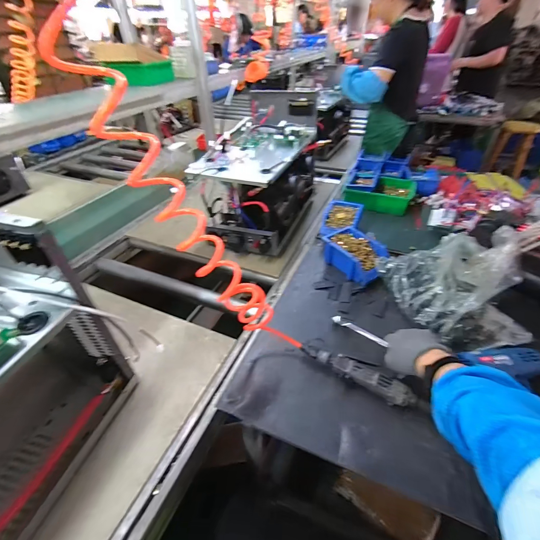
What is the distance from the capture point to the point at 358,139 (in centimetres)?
170.7

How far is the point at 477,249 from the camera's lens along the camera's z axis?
653 mm

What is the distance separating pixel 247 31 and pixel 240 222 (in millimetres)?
1843

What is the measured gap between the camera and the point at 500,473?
0.30 metres

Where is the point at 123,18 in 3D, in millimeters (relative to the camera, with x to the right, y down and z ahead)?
(-560, -963, 1122)

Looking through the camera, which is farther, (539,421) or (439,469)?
(439,469)

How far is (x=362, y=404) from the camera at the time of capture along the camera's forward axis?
1.809ft

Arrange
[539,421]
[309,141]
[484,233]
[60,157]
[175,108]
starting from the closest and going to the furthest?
[539,421] → [484,233] → [309,141] → [60,157] → [175,108]

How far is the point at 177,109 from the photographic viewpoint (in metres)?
2.01

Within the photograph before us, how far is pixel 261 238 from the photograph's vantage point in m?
0.87

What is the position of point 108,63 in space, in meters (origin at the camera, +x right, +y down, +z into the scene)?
(-0.564, -0.721, 1.023)

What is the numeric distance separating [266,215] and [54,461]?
712 millimetres

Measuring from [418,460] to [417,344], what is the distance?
186 mm

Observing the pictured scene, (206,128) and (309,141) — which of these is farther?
(206,128)

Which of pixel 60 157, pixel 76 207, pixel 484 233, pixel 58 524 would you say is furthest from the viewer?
pixel 60 157

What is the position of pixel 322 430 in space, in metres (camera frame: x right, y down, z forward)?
(0.096, 0.289, 0.528)

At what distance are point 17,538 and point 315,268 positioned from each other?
2.546 feet

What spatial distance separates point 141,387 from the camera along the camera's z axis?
0.60 meters

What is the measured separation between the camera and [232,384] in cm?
59.9

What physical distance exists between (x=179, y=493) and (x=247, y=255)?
607 millimetres

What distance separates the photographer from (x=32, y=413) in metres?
0.53

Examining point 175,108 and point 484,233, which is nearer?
point 484,233

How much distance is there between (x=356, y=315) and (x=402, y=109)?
3.959 feet
